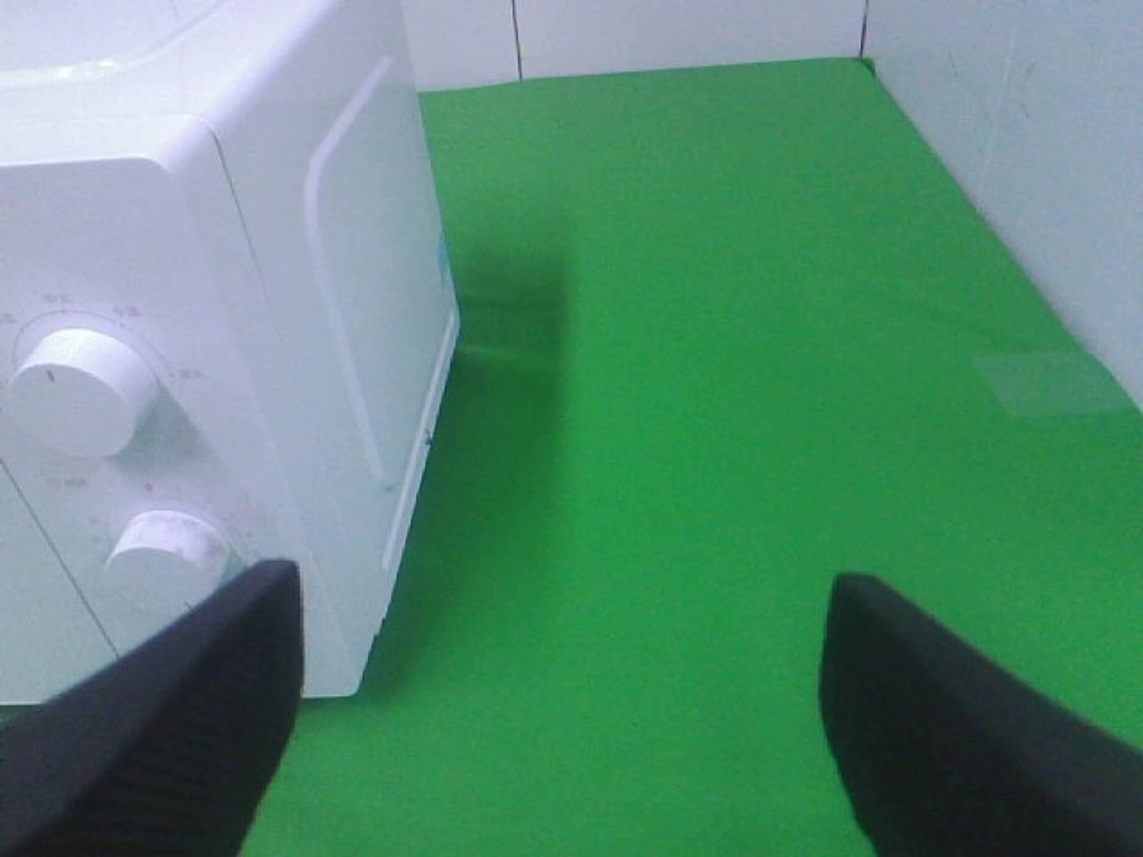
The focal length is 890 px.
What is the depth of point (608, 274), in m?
0.662
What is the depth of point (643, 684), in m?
0.383
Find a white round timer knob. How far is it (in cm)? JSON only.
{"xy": [81, 393], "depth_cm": 26.1}
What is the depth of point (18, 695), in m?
0.376
